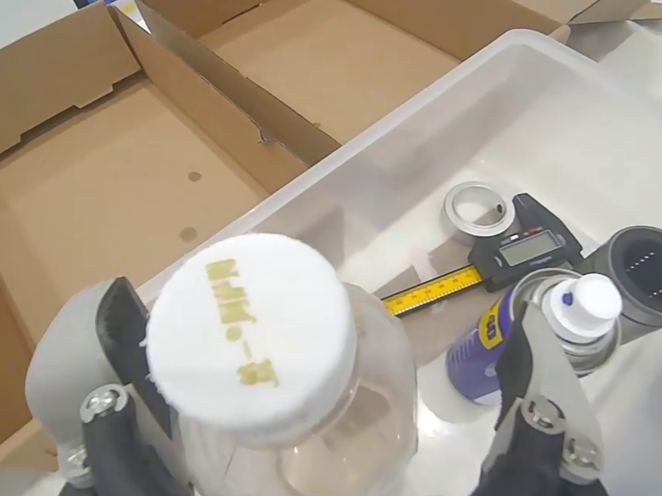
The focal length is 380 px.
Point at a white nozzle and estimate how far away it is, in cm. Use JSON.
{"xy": [580, 308], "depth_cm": 12.4}
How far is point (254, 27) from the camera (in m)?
0.40
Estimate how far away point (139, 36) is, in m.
0.31
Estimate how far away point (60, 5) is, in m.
1.73
